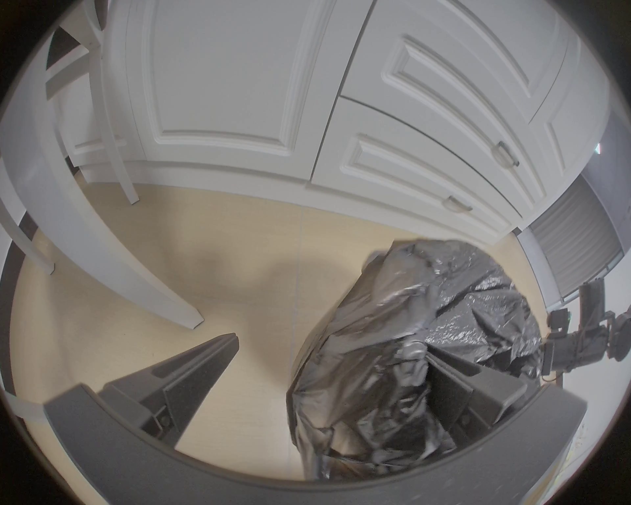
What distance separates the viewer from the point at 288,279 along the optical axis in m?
0.320

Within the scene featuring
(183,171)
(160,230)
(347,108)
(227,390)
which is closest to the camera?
(227,390)

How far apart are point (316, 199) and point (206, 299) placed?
0.321m

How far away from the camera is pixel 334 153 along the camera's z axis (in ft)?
0.979

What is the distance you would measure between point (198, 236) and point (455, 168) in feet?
1.892

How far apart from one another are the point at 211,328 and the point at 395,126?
46.5 centimetres

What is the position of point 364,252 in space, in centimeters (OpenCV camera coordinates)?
(12.0, -0.3, 40.8)

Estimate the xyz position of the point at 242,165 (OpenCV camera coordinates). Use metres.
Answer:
(-0.153, -0.183, 0.317)

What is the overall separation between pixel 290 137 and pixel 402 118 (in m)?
0.202

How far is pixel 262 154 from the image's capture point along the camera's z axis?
29.8cm

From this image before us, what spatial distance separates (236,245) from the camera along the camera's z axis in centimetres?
32.7

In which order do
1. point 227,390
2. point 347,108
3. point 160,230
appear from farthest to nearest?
point 160,230 → point 347,108 → point 227,390

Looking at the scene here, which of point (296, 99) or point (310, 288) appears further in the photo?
point (310, 288)

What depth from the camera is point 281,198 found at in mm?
409

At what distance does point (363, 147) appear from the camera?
0.930 ft

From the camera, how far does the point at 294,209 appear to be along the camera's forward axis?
1.372 feet

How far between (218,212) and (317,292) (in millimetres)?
284

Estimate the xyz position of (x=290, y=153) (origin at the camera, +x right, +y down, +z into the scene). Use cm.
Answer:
(-4.9, -19.2, 29.9)

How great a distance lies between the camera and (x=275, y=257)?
338 mm

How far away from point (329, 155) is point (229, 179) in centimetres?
23.4

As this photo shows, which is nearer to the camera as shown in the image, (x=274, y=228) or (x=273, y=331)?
(x=273, y=331)

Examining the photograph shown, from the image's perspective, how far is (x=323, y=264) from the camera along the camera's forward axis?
0.359m
